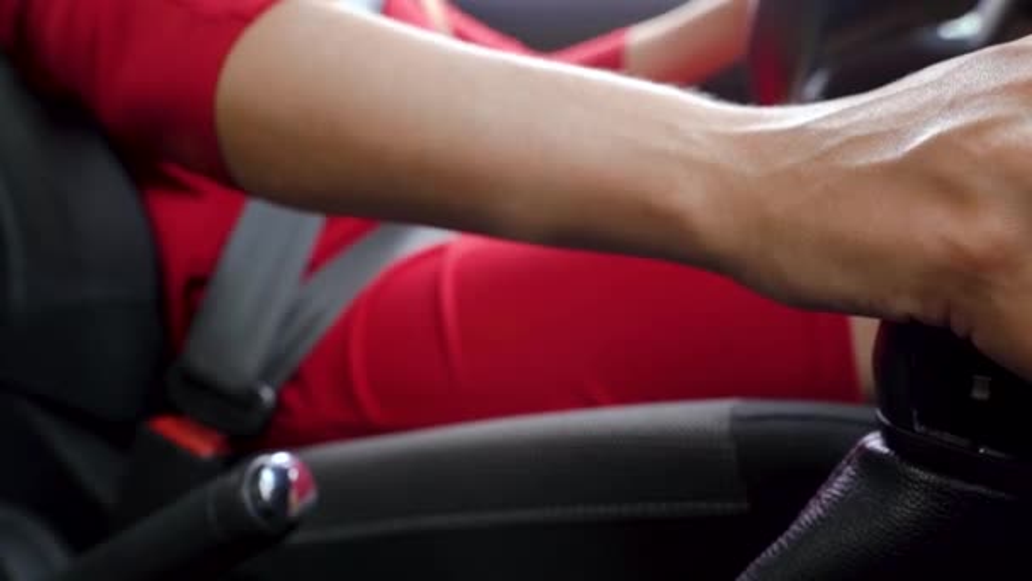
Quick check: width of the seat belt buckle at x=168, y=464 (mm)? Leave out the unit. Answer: 49
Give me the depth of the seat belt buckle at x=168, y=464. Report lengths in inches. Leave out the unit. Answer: 45.9
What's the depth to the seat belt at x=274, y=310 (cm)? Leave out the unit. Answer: 116.4
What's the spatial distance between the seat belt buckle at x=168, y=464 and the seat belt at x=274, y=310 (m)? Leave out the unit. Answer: 0.114
